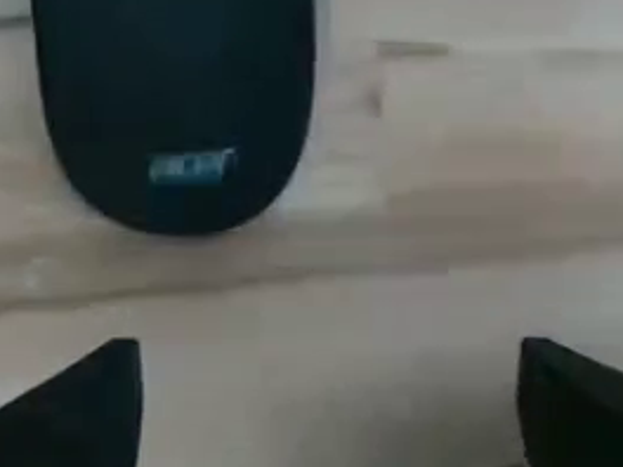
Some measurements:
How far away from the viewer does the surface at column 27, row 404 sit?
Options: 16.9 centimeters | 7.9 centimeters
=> 7.9 centimeters
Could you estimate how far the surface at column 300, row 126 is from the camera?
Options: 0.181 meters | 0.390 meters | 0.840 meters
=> 0.181 meters
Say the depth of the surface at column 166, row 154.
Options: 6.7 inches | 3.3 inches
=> 6.7 inches
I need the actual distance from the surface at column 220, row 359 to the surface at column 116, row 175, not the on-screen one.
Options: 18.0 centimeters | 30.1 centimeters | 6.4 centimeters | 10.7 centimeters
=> 6.4 centimeters
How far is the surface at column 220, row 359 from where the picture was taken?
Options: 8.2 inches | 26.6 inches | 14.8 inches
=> 8.2 inches
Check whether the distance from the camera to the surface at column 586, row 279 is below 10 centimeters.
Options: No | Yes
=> No
